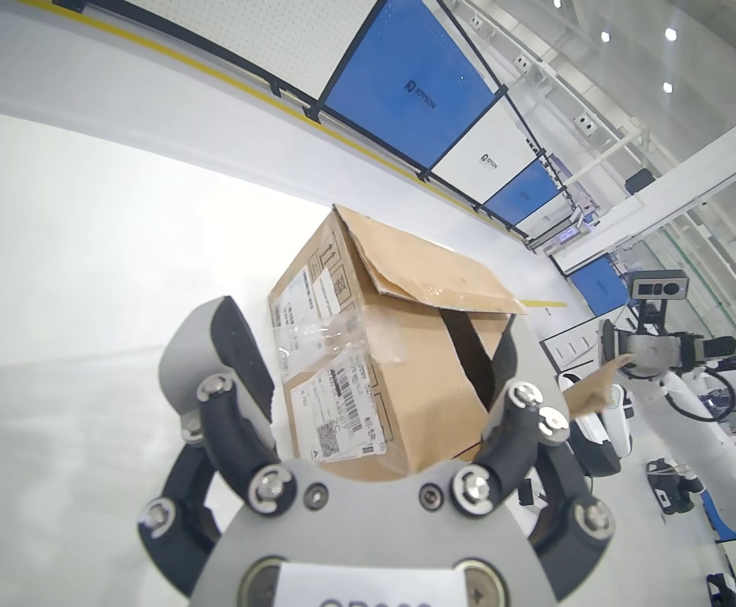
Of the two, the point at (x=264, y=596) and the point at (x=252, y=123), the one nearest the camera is the point at (x=264, y=596).
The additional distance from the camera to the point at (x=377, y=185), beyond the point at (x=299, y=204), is 1.79 metres.
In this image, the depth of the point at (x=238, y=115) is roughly 1.57 metres.
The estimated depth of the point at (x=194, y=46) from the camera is 1.61 metres.
